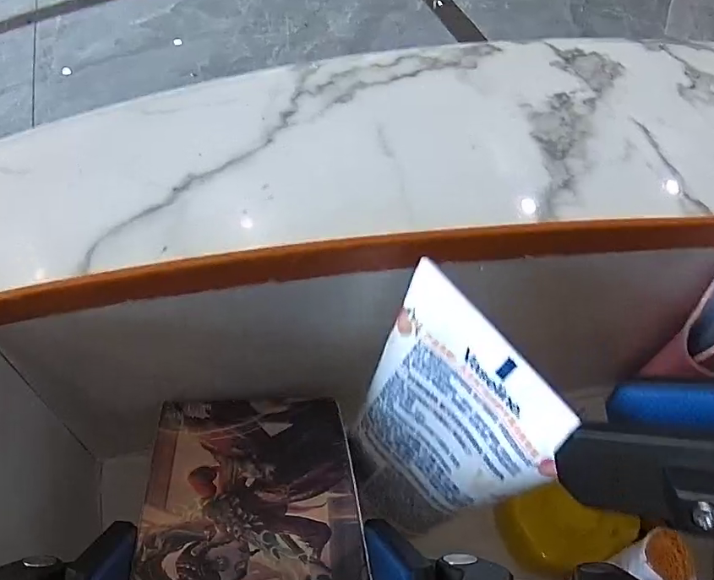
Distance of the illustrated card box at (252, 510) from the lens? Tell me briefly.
Somewhere near 0.142 m.
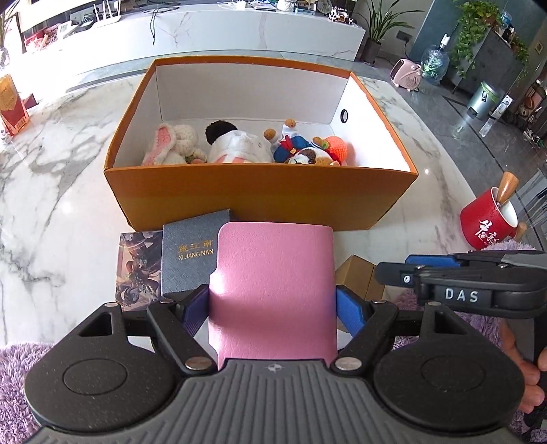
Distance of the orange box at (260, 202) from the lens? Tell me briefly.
Somewhere near 0.234 m.
